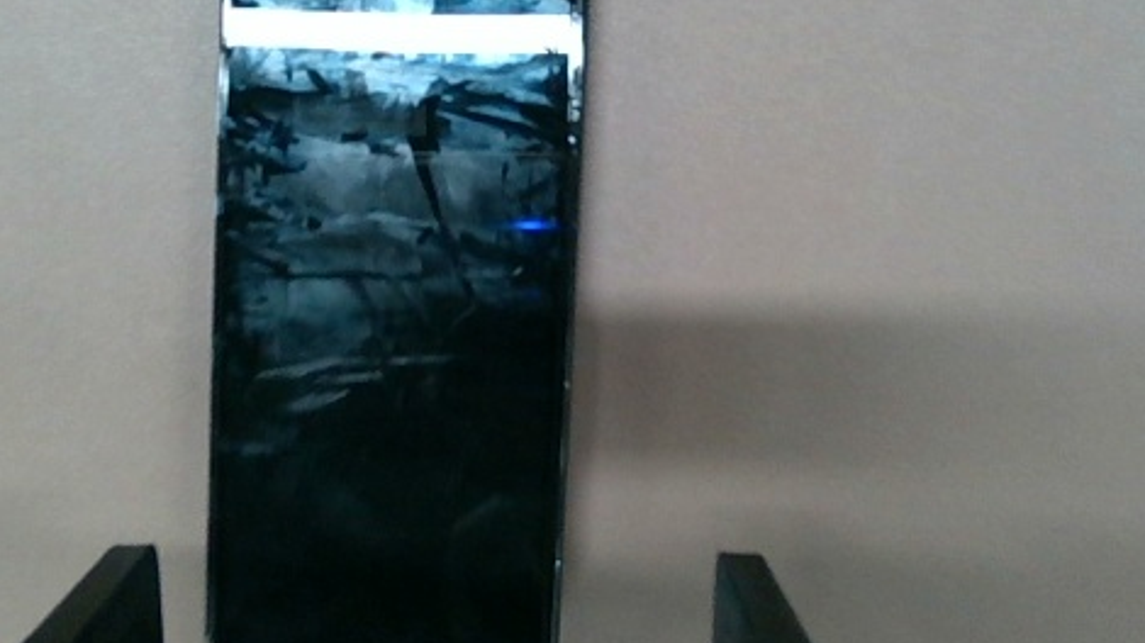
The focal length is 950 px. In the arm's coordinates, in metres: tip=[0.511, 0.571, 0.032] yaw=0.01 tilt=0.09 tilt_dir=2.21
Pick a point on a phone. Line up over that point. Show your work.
Phone: at (400, 20)
Where the gripper would land: (457, 533)
Gap right in the picture ~ -0.009 m
Gap up in the picture ~ 0.099 m
Picture right, in the arm's axes = (cos(yaw), sin(yaw)) = (cos(0.01), sin(0.01)) = (1.000, 0.010)
Picture up, in the arm's axes = (-sin(yaw), cos(yaw)) = (-0.010, 1.000)
Move = gap right * picture right + gap up * picture up = -0.009 * (1.000, 0.010) + 0.099 * (-0.010, 1.000) = (-0.010, 0.099) m
Target = tip + move = (0.511, 0.571) + (-0.010, 0.099) = (0.501, 0.670) m
Length of the move = sqrt((-0.010)**2 + 0.099**2) = 0.100 m
Lined up already (within 0.02 m)? 0.100 >= 0.02, so no
